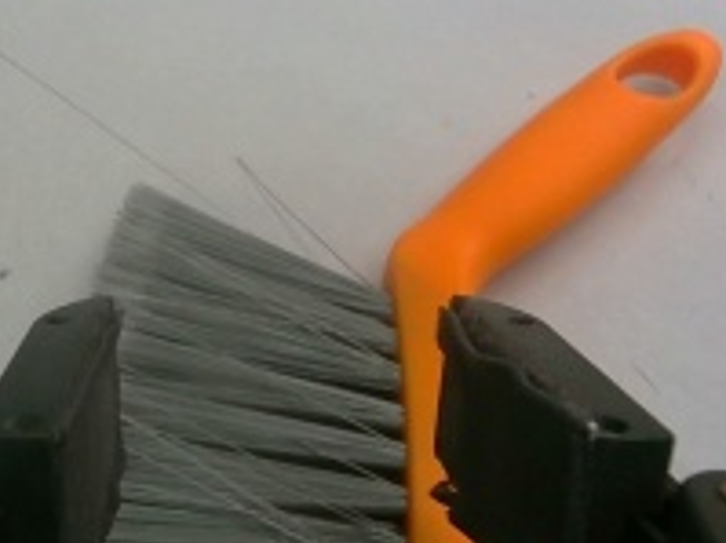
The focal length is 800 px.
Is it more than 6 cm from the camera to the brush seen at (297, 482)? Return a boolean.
True

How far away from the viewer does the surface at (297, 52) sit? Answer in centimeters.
22.6 cm

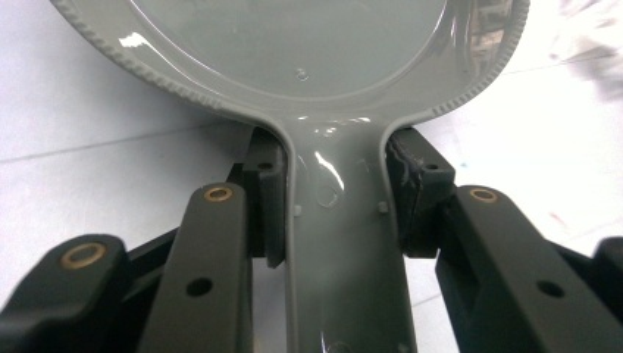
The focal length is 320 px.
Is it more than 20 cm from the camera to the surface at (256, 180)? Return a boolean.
False

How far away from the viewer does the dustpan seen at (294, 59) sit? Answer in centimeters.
13.6 cm

